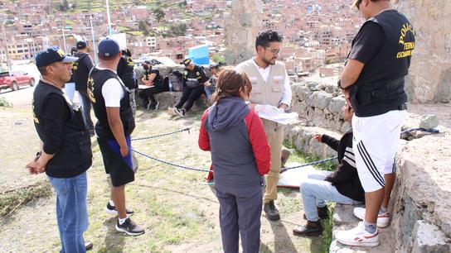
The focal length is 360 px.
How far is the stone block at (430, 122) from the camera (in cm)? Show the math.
Endpoints: (419, 122), (439, 122)
True size ≈ 17.7 cm
Size in the image = 439 - 419 = 20 px
Depth = focal length · true size / size in the image = 360 · 17.7 / 20 = 318.6 cm
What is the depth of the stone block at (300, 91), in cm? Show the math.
Endpoints: (292, 84), (310, 95)
True size ≈ 32.5 cm
Size in the image = √((310 - 292)² + (95 - 84)²) = 21 px
Depth = focal length · true size / size in the image = 360 · 32.5 / 21 = 557.1 cm
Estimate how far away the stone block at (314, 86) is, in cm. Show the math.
Endpoints: (306, 85), (320, 85)
True size ≈ 20.8 cm
Size in the image = 320 - 306 = 14 px
Depth = focal length · true size / size in the image = 360 · 20.8 / 14 = 534.9 cm
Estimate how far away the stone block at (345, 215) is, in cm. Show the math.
Endpoints: (332, 218), (357, 218)
True size ≈ 19.6 cm
Size in the image = 357 - 332 = 25 px
Depth = focal length · true size / size in the image = 360 · 19.6 / 25 = 282.2 cm
